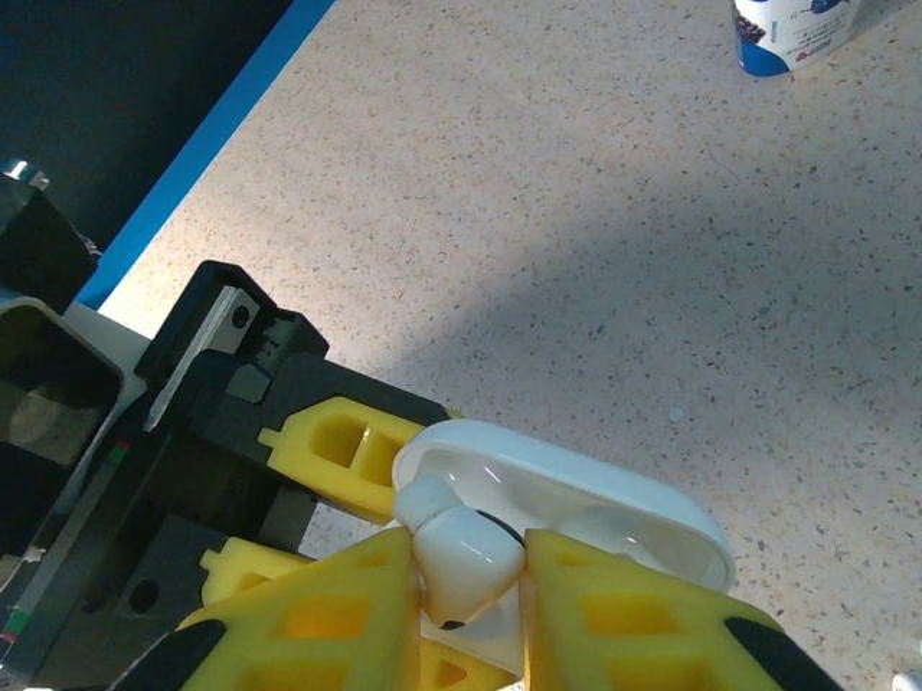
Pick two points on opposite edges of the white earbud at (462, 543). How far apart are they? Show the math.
Actual span ≈ 2.1 cm
Opposite edges: (441, 479), (484, 609)
Apparent span = sqrt((484 - 441)^2 + (609 - 479)^2) = 137 px
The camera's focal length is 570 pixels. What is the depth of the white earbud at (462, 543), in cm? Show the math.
Distance from the camera = focal length * actual span / apparent span = 570 * 2.1 / 137 = 8.7 cm
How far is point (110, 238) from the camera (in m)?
0.565
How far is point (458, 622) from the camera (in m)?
0.089
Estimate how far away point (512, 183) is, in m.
0.379
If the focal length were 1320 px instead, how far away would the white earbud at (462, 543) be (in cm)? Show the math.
Distance from the camera = focal length * actual span / apparent span = 1320 * 2.1 / 137 = 20.2 cm
